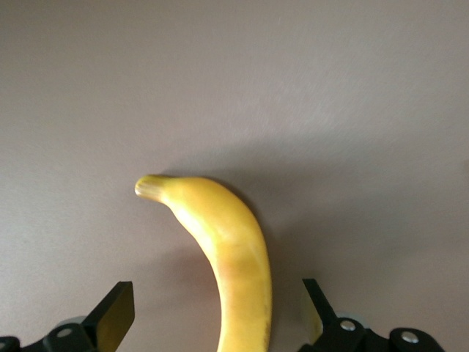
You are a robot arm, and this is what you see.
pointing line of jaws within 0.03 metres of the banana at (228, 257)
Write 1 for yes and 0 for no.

1

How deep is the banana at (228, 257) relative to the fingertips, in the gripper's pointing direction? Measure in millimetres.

12 millimetres.

